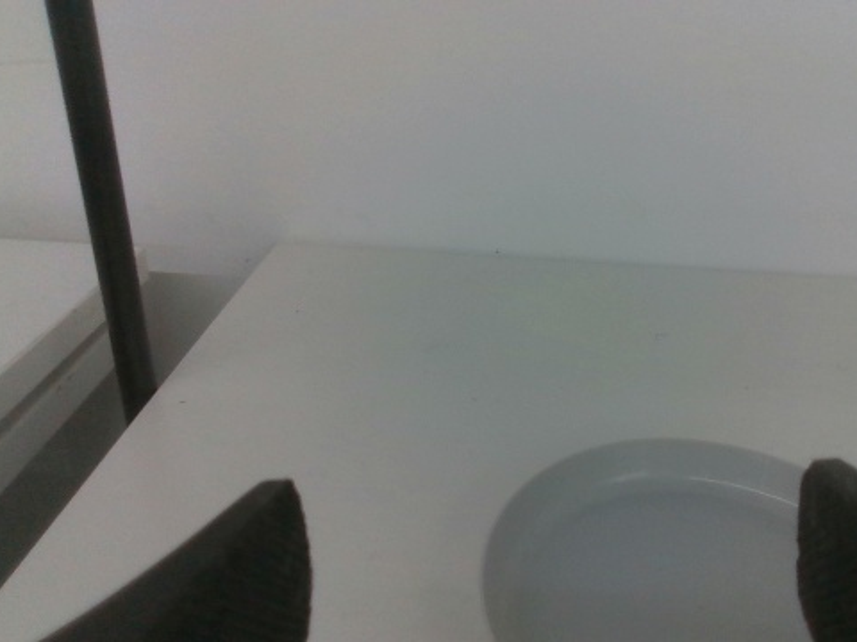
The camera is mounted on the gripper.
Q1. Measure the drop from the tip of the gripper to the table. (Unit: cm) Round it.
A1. 16 centimeters.

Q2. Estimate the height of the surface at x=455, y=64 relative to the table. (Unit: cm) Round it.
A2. 15 centimeters.

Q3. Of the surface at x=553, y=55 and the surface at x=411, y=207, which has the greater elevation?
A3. The surface at x=553, y=55.

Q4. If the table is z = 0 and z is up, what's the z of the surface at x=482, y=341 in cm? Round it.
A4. 0 centimeters.

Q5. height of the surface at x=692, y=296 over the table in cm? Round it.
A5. 0 centimeters.

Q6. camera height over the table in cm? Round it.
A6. 25 centimeters.

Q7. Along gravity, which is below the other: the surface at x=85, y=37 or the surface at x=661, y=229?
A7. The surface at x=661, y=229.

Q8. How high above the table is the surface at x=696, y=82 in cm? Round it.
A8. 15 centimeters.

